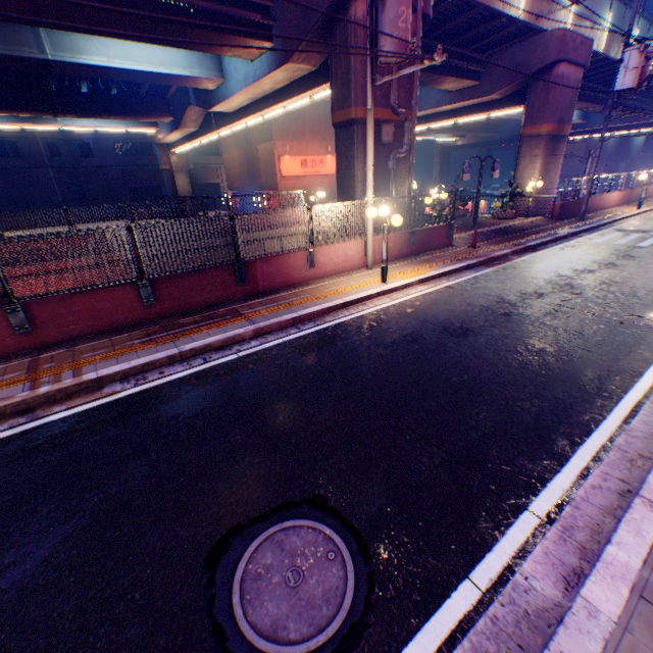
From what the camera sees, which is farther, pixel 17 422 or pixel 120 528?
pixel 17 422

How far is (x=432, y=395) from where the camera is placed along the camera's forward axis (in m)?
5.07

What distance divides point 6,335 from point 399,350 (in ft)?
25.4

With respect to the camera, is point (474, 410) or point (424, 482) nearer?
point (424, 482)

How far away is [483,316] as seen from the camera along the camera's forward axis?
7711 millimetres

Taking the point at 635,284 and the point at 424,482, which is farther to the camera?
the point at 635,284

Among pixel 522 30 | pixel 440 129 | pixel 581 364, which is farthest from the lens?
pixel 440 129

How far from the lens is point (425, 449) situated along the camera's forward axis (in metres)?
4.08

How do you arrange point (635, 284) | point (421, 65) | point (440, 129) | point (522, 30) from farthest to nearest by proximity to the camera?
point (440, 129) > point (522, 30) > point (635, 284) > point (421, 65)

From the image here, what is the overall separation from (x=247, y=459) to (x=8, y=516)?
253 centimetres

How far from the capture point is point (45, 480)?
3.95 meters

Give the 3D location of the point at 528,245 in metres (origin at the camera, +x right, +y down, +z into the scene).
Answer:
(8.43, -3.39, 13.66)

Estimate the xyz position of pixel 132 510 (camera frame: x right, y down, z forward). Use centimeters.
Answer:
(-209, 198, 351)

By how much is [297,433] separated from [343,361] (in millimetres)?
1994

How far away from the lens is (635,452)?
385 cm

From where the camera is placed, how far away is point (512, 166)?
73812 mm

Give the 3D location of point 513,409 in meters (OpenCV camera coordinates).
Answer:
(2.68, 1.19, 4.67)

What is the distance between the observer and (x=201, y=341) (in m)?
6.78

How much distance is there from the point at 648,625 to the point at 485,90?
82.3 ft

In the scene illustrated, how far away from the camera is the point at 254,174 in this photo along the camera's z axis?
31.0 metres

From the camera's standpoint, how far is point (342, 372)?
5.79m

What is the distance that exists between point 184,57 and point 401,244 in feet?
46.1

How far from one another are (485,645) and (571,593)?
2.86 feet
